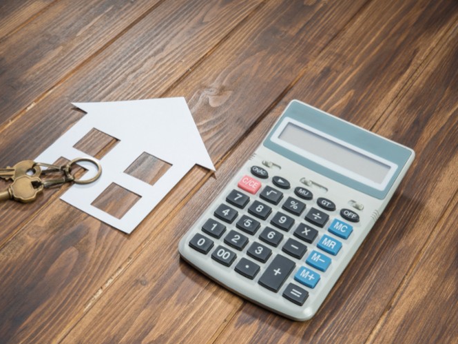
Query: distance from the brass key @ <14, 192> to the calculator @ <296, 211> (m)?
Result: 0.208
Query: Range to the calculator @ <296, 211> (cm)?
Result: 72.1
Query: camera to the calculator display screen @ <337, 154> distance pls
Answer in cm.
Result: 75.4
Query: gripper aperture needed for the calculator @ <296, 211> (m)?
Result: 0.102
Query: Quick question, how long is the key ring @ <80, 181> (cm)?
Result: 2.9
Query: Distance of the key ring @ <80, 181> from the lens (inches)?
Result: 29.7
